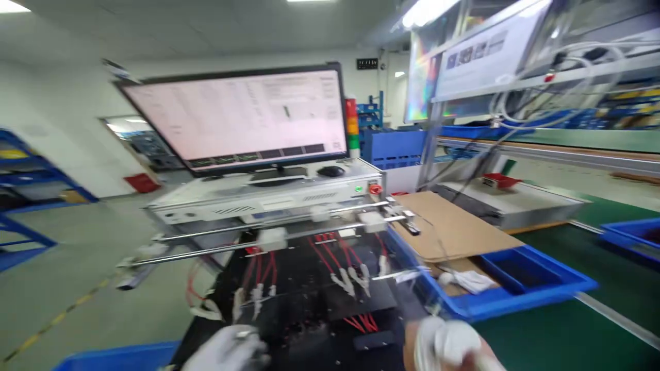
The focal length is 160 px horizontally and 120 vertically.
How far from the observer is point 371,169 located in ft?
1.82

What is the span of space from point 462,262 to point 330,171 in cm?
61.8

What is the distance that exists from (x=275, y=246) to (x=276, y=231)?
4.3 cm

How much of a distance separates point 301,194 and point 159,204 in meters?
0.40

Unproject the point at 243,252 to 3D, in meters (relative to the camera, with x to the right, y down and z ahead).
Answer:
(-0.373, 0.347, 0.672)

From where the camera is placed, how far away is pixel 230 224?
0.77 metres

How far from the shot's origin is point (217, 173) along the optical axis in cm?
53.5

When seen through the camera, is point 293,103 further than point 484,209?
No

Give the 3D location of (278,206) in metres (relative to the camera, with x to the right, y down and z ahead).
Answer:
(-0.157, 0.065, 0.464)

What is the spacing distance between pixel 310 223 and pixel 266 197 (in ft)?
1.05

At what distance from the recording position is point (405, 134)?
0.88 meters

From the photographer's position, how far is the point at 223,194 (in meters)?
0.48

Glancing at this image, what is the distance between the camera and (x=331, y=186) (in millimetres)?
483

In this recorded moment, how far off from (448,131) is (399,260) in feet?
2.67

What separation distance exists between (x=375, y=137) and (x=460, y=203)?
0.67 m

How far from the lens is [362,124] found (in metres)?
3.97

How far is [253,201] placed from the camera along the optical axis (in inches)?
17.95

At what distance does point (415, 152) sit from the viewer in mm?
982

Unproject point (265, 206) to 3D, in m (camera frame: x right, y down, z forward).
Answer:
(-0.192, 0.067, 0.461)
